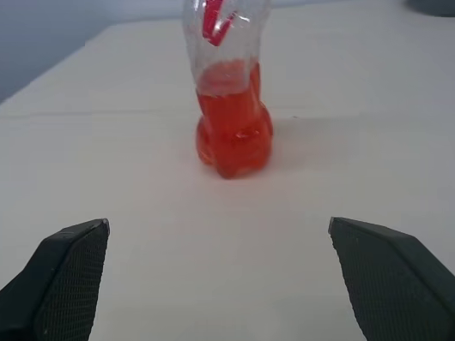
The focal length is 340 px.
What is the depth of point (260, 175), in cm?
25.0
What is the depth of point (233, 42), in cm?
19.9
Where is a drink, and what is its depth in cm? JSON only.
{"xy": [235, 128], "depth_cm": 22.8}
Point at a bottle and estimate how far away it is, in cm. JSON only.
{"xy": [224, 21], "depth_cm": 19.3}
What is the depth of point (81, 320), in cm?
7.6
